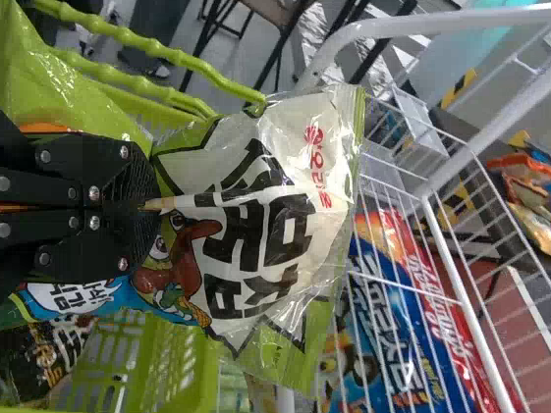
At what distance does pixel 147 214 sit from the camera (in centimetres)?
16.5

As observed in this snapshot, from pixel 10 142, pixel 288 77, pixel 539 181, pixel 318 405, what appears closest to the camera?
pixel 10 142

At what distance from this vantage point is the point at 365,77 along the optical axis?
360.5cm

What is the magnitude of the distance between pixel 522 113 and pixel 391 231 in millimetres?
212

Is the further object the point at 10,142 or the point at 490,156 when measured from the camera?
the point at 490,156

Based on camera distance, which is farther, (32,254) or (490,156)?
(490,156)

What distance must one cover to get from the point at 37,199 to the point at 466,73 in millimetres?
2500

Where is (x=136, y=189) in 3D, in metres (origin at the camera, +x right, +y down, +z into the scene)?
(-0.056, -0.007, 0.158)

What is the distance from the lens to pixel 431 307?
43.5cm

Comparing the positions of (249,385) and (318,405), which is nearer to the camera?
(318,405)

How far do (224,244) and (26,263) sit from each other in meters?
0.080

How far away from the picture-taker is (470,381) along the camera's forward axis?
391 mm

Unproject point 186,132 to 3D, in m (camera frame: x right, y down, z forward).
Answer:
(-0.047, -0.039, 0.205)

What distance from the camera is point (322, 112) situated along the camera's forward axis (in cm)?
19.4

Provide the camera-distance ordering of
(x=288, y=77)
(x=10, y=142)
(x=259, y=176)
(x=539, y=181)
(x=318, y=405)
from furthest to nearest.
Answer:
(x=288, y=77)
(x=539, y=181)
(x=318, y=405)
(x=259, y=176)
(x=10, y=142)

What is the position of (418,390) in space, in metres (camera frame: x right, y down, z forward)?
(0.145, 0.187, 0.383)

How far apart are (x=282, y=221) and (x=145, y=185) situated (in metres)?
0.060

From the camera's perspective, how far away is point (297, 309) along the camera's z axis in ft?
0.655

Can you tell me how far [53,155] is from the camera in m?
0.117

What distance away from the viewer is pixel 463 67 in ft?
7.351

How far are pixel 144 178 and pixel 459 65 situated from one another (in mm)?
2551

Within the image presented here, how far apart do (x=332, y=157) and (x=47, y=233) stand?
12.7cm

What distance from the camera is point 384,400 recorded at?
0.396 meters
